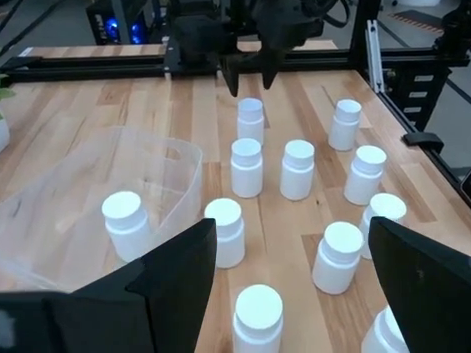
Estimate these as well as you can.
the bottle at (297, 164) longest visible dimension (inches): 3.1
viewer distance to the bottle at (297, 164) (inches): 15.3
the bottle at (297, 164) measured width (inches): 1.5
